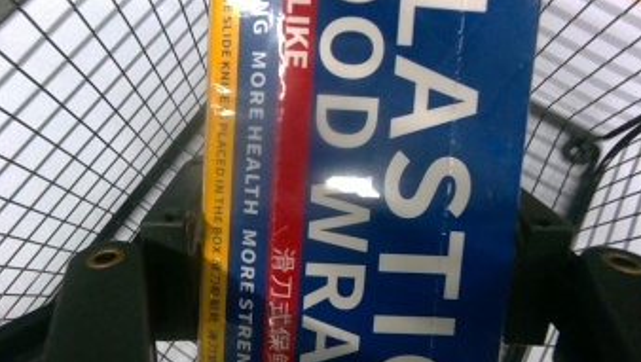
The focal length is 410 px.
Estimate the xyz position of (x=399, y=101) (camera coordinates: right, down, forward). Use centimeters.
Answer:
(1.2, -1.2, 6.2)

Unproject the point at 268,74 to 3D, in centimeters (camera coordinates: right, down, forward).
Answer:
(-0.8, -1.6, 6.0)

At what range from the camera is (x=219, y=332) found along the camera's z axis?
6.4cm

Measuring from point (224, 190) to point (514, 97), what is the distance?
4.6cm

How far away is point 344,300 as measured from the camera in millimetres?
64

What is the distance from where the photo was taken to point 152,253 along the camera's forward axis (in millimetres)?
63

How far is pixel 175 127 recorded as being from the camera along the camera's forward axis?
0.219m

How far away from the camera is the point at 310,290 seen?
0.210ft

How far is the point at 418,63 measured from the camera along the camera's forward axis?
62mm

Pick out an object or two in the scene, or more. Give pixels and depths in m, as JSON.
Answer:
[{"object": "box", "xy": [385, 165], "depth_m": 0.063}]

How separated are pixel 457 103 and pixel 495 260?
0.083 ft

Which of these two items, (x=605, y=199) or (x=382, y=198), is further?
(x=605, y=199)

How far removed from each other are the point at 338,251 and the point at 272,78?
0.091 feet

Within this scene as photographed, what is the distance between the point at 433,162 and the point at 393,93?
0.040ft

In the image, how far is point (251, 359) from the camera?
0.213 ft

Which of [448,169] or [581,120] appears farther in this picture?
[581,120]

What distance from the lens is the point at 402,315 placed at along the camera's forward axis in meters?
0.066

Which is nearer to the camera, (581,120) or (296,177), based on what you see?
(296,177)
